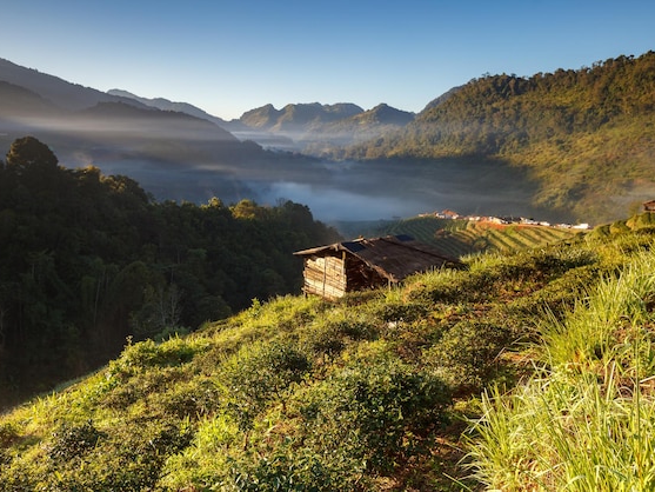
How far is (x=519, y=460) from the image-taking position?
280 cm

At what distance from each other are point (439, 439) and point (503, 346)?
6.15 ft

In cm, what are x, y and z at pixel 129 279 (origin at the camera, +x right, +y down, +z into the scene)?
(-1947, 332, 3930)

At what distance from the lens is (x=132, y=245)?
152 ft

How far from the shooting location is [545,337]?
15.0 ft

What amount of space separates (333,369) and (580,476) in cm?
414

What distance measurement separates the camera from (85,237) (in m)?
41.2

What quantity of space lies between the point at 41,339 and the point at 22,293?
4114 mm

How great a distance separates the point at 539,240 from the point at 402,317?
6109cm

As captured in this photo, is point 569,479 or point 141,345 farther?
point 141,345

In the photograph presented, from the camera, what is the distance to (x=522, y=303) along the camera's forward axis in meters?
6.89

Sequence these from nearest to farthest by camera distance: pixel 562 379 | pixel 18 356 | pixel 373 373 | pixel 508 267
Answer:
pixel 562 379 → pixel 373 373 → pixel 508 267 → pixel 18 356

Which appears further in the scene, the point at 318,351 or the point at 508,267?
the point at 508,267

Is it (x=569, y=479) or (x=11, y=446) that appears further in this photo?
(x=11, y=446)

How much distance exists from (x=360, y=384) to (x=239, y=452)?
4.37ft

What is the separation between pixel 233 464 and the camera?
10.1 ft

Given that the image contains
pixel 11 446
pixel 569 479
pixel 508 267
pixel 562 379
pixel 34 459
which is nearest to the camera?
pixel 569 479

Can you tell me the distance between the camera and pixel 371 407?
3710 mm

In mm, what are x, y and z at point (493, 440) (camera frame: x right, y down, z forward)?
(1243, 1462, 3030)

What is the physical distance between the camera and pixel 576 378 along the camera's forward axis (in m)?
3.31

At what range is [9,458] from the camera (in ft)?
18.6

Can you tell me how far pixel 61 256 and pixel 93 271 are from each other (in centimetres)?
319

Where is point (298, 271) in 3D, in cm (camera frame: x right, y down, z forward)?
(-429, 370, 5835)
